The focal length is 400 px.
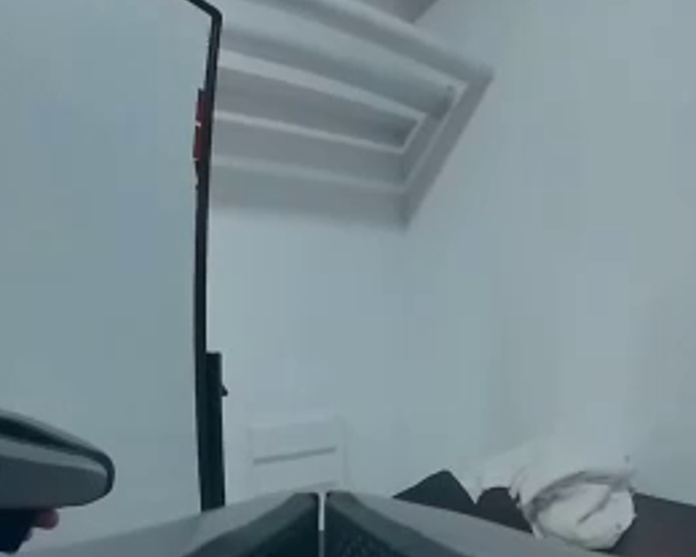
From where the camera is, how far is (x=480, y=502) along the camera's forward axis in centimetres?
73.9

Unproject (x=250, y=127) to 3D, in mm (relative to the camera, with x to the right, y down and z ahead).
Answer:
(-354, -557, 1410)

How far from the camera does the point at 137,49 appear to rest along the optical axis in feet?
1.603

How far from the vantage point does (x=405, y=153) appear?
1.674 m

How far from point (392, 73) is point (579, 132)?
63.4 cm

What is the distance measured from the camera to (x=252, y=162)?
140.0 cm

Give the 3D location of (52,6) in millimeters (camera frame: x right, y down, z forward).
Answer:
(-362, -344, 379)

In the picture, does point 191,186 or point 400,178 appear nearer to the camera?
point 191,186

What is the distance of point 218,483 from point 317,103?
52.59 inches

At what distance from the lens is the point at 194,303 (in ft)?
1.798

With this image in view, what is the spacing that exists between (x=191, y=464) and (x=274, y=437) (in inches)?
32.30

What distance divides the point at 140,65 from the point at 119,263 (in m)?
0.283

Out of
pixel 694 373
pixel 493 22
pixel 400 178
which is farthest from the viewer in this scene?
pixel 400 178

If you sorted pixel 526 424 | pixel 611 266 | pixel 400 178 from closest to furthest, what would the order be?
pixel 611 266, pixel 526 424, pixel 400 178

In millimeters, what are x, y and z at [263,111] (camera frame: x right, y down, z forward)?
(-309, -624, 1425)

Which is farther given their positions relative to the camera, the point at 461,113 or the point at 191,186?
the point at 461,113

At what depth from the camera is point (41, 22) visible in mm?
371

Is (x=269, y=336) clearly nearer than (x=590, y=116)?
No

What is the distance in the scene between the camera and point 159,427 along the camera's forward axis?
479mm

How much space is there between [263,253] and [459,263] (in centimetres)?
68.1

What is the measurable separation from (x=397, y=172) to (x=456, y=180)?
356mm

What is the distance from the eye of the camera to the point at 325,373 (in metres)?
1.412

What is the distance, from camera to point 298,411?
1342 mm
